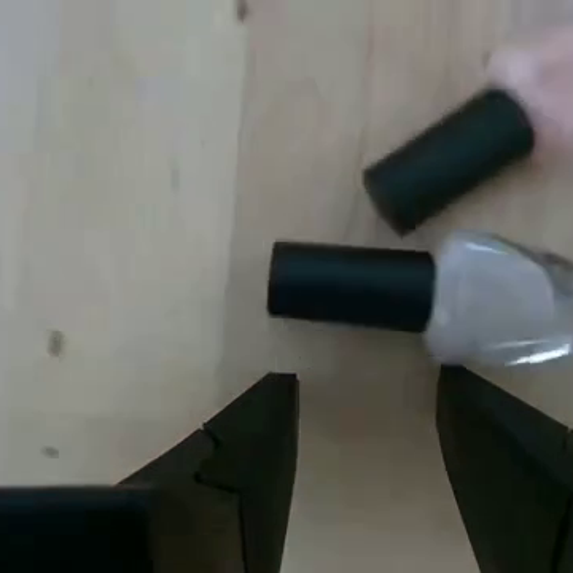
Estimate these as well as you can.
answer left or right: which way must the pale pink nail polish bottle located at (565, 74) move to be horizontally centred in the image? Left
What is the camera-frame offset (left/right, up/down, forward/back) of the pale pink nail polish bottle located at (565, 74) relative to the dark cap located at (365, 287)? Right 1.5 in, then up 1.6 in, then forward 0.0 in
